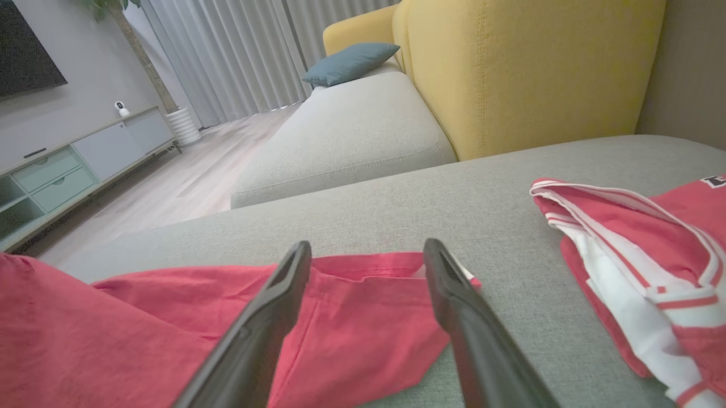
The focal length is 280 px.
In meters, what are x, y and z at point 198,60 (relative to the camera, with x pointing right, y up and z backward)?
(-2.021, 2.035, -3.338)

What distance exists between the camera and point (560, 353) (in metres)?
0.17

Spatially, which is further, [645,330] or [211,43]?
[211,43]

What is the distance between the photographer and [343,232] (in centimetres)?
33.0

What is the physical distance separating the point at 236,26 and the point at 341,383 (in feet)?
13.32

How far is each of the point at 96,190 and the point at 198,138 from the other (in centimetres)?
136.2

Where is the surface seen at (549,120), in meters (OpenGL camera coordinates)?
(0.324, 0.185, -0.477)

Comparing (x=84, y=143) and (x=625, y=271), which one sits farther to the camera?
(x=84, y=143)

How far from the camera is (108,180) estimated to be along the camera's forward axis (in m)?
2.10

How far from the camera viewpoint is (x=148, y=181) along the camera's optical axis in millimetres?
2279

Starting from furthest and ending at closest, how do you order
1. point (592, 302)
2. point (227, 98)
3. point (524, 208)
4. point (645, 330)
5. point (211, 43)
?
point (227, 98) > point (211, 43) > point (524, 208) > point (592, 302) > point (645, 330)

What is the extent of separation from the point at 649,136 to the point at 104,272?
84.5cm

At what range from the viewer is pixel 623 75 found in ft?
1.42

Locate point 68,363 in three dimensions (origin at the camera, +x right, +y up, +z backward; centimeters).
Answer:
(-17.5, -8.2, -15.6)

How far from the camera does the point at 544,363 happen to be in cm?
17.2

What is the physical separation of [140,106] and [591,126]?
373.4 centimetres

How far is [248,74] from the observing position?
11.178 ft

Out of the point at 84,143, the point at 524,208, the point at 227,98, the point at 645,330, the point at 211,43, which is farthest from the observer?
the point at 227,98

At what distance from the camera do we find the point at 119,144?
2219 millimetres

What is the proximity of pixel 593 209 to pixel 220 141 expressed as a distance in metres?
3.22

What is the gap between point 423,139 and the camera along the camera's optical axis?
630 mm

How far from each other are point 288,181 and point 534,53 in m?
0.52

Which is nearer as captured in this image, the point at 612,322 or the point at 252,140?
the point at 612,322
